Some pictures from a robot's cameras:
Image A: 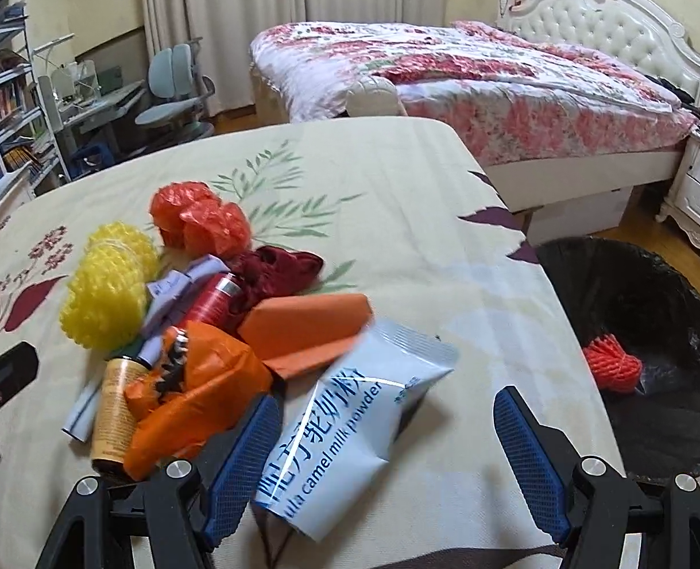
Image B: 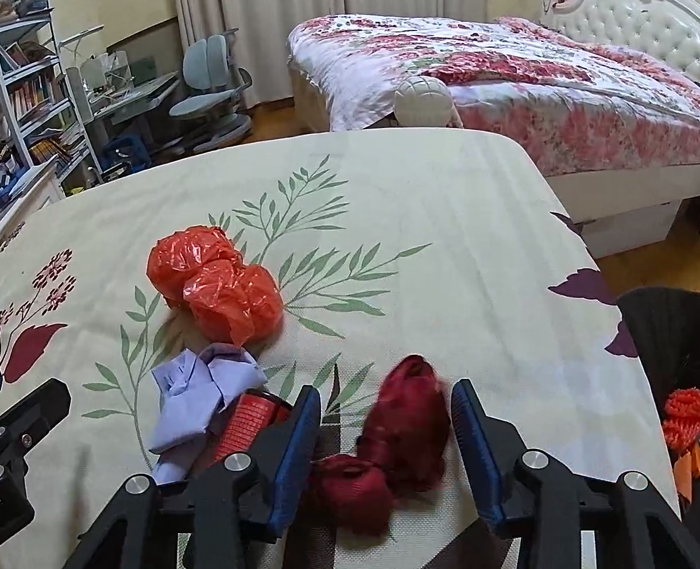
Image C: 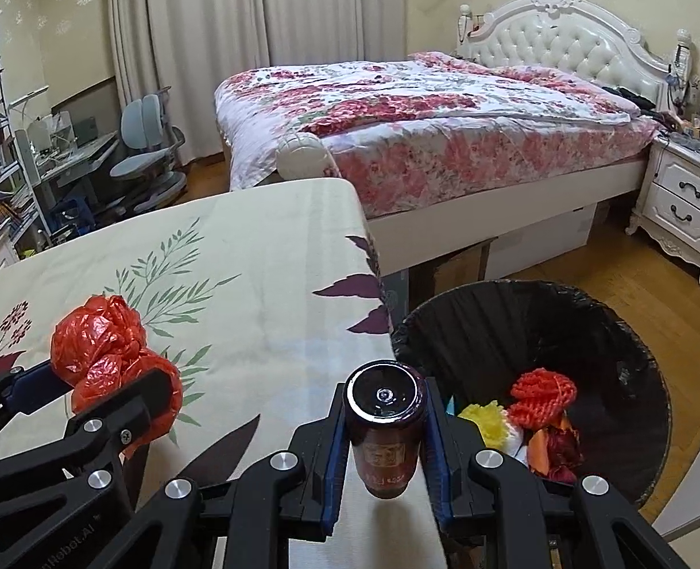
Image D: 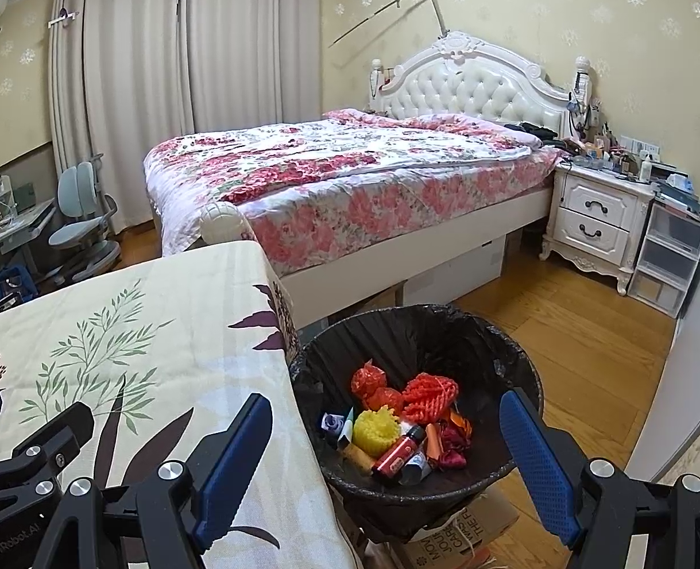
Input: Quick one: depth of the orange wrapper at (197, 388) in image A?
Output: The orange wrapper at (197, 388) in image A sits about 4.2 inches away.
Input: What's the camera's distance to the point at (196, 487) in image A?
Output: About 2.7 inches.
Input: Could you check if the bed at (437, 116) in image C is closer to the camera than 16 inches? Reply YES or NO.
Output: NO.
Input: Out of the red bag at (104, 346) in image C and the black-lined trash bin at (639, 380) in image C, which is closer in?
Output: The red bag, I think.
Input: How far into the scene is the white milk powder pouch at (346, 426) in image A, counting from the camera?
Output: It's roughly 4.2 inches from the lens.
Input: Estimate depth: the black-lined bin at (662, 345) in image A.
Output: It's about 11.0 inches away.
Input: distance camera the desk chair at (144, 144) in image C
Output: 83.0 inches or so.
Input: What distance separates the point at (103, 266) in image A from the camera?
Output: The camera is 5.6 inches from the point at (103, 266) in image A.
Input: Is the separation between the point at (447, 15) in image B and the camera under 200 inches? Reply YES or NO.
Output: YES.
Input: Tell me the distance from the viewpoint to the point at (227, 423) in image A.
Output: Its depth is about 4.4 inches.
